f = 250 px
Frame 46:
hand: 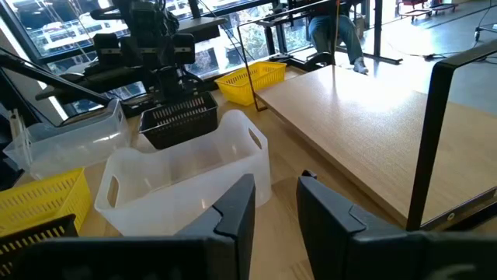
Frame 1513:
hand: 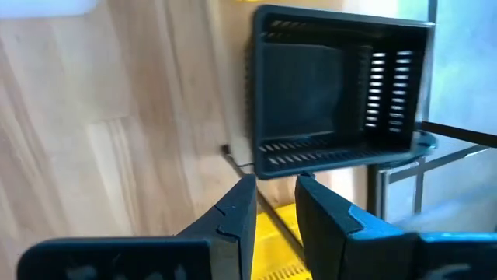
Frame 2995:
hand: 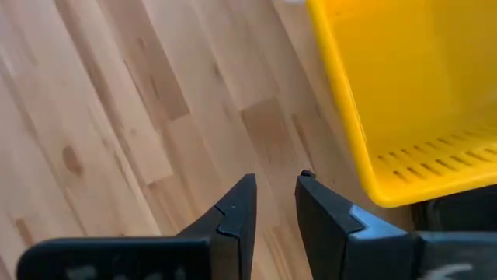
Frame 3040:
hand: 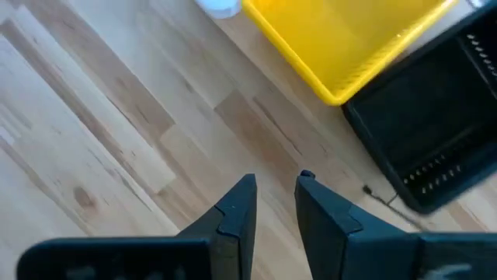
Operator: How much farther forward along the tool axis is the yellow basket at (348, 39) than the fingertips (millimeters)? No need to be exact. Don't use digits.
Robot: Two hundred twenty-three millimetres
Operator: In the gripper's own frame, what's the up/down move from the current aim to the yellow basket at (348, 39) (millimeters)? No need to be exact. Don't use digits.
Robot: Sixty-four millimetres up
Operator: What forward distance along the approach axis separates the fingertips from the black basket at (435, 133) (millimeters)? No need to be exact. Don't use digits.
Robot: One hundred ninety-two millimetres
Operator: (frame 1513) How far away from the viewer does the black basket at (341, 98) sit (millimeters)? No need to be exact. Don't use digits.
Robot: Two hundred sixty-six millimetres
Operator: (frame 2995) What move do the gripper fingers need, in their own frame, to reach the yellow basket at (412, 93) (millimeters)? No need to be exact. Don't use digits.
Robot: One hundred twenty-seven millimetres to the right, eighteen millimetres up and one hundred twenty-two millimetres forward
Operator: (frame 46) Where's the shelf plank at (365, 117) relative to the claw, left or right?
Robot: Right
